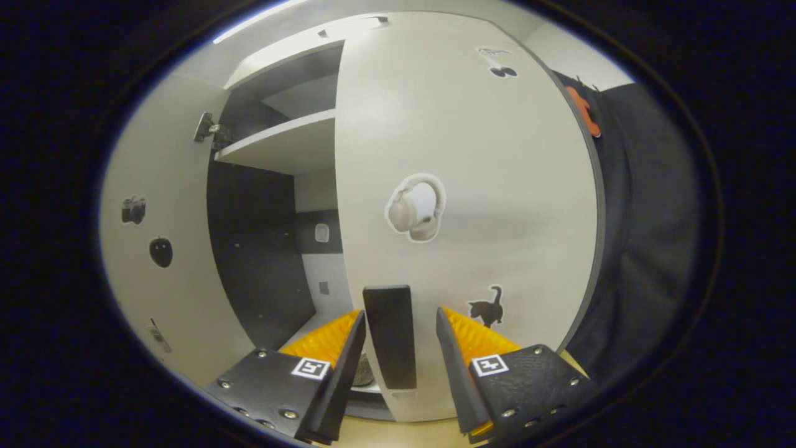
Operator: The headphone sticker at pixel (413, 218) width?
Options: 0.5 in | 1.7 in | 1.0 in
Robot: 1.7 in
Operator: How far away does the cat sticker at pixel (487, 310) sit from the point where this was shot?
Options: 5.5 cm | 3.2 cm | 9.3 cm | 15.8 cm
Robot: 15.8 cm
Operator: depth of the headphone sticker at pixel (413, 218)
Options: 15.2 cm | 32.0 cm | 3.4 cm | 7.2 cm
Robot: 15.2 cm
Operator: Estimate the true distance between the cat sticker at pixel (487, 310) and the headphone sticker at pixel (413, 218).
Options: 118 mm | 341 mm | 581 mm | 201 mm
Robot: 118 mm
